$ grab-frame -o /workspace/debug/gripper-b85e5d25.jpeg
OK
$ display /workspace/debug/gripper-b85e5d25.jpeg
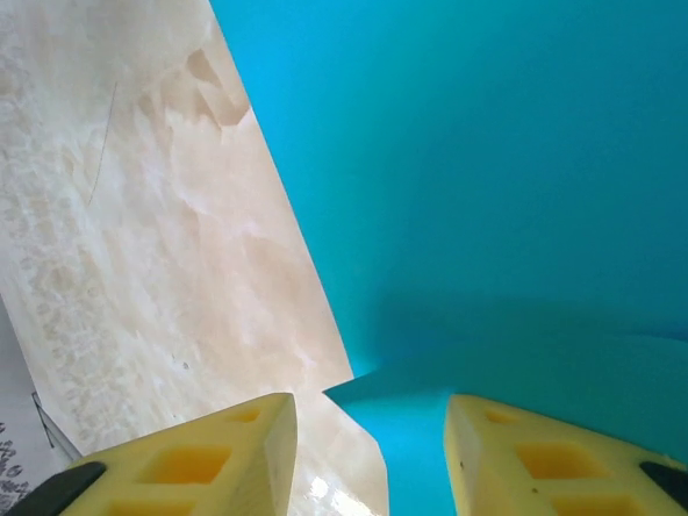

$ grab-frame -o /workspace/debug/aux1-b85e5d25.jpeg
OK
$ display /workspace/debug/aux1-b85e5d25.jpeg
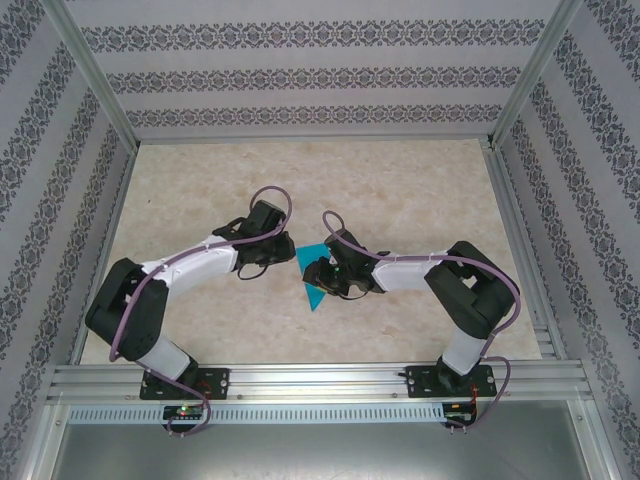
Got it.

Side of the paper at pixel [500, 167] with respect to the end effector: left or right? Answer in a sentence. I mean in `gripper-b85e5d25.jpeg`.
I'm going with right.
